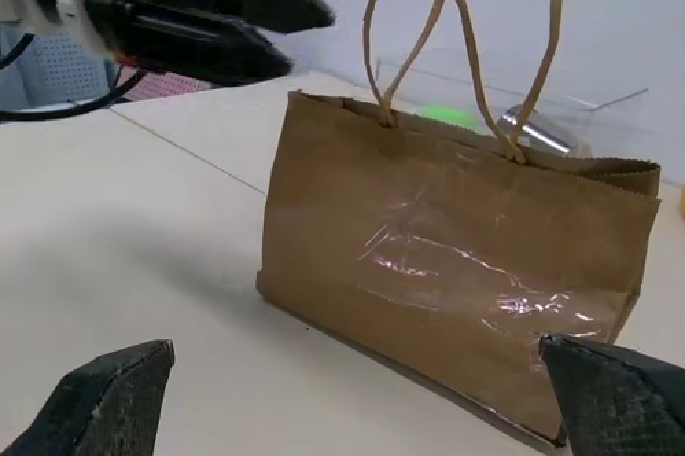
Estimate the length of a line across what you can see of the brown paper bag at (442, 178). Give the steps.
True span: about 21.0 cm
Endpoints: (290, 103), (641, 278)
Span in the image = sqrt((641 - 290)^2 + (278 - 103)^2) = 392 px
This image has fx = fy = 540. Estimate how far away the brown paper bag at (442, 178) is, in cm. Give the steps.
Distance = focal length * true span / span in the image = 540 * 21.0 / 392 = 28.9 cm
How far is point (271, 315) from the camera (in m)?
0.355
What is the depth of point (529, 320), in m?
0.275
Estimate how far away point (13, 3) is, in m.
0.262
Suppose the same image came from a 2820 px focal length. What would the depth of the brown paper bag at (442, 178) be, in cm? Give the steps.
Distance = focal length * true span / span in the image = 2820 * 21.0 / 392 = 151.1 cm
